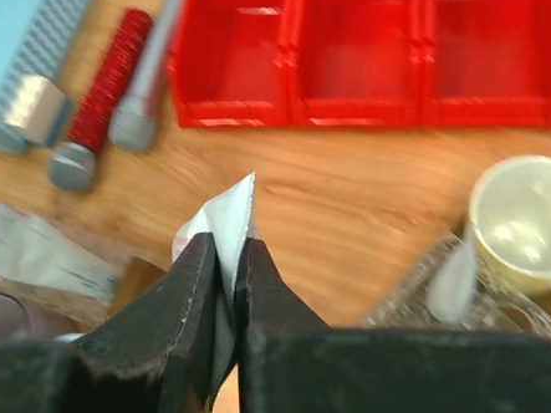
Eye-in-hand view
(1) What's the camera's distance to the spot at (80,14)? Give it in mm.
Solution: 664mm, roughly.
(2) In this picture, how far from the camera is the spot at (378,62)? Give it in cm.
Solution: I'd say 56cm.
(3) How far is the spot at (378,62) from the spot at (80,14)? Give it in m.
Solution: I get 0.39m.
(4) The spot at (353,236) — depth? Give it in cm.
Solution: It's roughly 50cm from the lens.
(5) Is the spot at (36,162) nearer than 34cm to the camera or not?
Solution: no
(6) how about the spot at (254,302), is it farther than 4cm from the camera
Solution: yes
